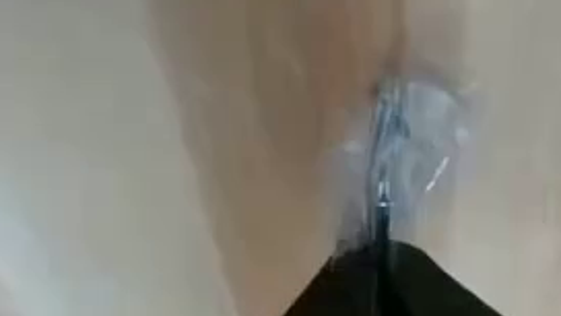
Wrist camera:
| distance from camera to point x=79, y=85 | 10 centimeters |
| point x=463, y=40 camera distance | 10 centimeters |
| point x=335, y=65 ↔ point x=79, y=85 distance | 4 centimeters |
